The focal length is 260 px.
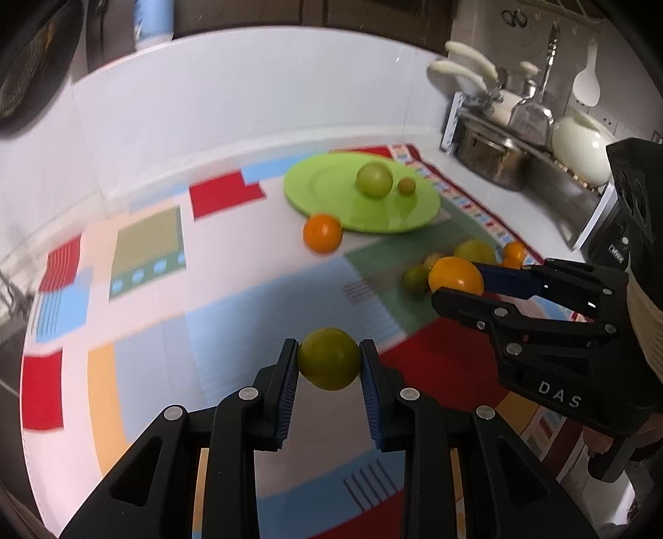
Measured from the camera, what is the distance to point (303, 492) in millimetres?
125

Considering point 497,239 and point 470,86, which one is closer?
point 497,239

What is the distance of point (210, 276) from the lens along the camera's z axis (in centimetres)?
23.8

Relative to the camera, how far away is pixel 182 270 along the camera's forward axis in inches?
9.45

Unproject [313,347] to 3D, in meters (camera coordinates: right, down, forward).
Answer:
(-0.006, 0.028, 0.106)

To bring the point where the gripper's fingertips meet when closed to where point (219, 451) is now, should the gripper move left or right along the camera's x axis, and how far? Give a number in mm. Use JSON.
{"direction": "left", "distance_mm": 27}

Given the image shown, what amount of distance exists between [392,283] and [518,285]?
0.129 m

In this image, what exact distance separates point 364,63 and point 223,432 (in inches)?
19.95

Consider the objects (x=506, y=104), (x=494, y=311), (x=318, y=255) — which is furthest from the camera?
(x=506, y=104)

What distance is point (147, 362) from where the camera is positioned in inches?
6.77

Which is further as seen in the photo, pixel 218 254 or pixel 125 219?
pixel 125 219

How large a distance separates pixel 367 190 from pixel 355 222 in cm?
6.7

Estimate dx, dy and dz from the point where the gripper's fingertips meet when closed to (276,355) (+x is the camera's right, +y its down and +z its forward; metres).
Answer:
(-0.040, 0.023, 0.061)

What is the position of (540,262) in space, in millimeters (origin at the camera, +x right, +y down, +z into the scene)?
(326, -29, 291)

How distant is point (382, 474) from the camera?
5.32 inches

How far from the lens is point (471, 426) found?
0.198 feet

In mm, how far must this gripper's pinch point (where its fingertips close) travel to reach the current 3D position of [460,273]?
91

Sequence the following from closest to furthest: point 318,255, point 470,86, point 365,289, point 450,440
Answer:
point 450,440 → point 365,289 → point 318,255 → point 470,86

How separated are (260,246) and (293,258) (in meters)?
0.042

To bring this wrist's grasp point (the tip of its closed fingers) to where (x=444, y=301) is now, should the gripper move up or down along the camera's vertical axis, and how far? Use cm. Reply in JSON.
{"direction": "up", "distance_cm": 2.3}

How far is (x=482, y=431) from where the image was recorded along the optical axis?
0.054 metres

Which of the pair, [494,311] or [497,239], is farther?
[497,239]

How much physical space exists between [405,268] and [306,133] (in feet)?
0.973

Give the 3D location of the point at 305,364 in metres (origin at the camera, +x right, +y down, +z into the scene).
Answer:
(-0.010, 0.035, 0.105)

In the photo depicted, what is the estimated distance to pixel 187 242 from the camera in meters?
0.268

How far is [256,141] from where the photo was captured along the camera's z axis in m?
0.354

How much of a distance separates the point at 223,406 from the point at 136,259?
0.910 ft
